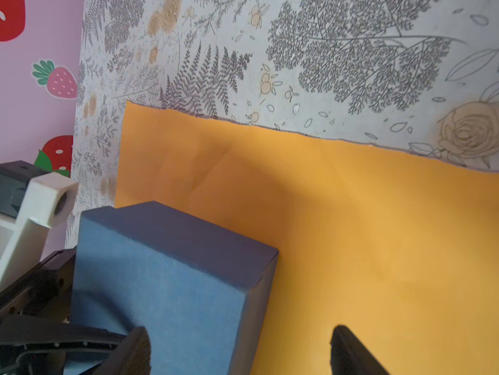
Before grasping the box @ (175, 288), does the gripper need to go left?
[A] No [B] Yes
[B] Yes

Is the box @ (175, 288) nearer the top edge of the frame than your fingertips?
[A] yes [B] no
[A] yes

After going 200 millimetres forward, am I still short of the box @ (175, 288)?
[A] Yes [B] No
[B] No

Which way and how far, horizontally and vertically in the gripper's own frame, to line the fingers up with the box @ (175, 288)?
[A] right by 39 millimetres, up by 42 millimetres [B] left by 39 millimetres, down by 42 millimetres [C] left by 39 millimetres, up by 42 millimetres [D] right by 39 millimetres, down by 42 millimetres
[B] left by 39 millimetres, down by 42 millimetres

